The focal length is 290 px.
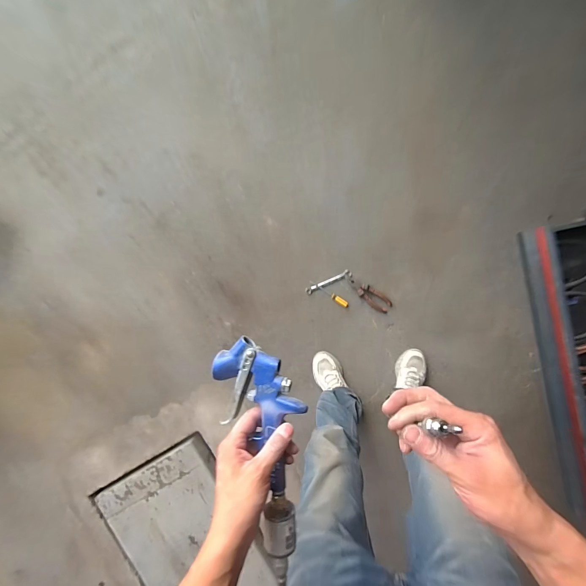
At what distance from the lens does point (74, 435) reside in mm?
1292

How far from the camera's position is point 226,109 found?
3.740ft

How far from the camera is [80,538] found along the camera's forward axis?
1371 millimetres

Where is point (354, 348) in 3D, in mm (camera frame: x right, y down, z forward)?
(237, 217, 1142)

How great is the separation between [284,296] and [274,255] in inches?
6.56

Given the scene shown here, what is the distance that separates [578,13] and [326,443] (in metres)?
1.518

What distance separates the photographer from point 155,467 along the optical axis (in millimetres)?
1249

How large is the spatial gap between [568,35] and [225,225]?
130.0cm

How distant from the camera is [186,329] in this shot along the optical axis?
1.199m

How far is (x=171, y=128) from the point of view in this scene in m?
1.157

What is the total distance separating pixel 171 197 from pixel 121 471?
120.4cm

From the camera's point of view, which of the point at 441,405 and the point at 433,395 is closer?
the point at 441,405

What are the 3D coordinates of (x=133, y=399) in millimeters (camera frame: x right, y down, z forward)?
(-675, 448, 1241)

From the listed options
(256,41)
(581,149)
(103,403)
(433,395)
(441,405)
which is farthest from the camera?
(103,403)

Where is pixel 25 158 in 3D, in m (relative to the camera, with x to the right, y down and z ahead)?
(-1.142, -0.571, 1.253)

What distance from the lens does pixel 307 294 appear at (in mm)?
1131

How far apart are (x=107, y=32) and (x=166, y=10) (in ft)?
0.896

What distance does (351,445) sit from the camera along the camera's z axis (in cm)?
72.0

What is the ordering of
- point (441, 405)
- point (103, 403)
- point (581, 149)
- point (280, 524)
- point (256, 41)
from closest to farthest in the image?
point (441, 405) → point (280, 524) → point (581, 149) → point (256, 41) → point (103, 403)

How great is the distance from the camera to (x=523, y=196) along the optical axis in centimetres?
102.4

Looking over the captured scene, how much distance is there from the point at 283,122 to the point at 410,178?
524 millimetres

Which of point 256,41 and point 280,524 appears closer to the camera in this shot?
point 280,524

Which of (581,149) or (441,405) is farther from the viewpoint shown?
(581,149)
